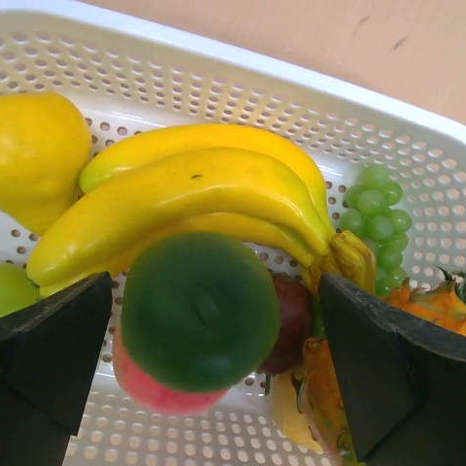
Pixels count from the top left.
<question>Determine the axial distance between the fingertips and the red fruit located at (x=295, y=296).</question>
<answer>Around 3.9 centimetres to go.</answer>
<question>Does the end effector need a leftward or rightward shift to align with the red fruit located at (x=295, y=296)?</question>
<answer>Going by the photo, right.</answer>
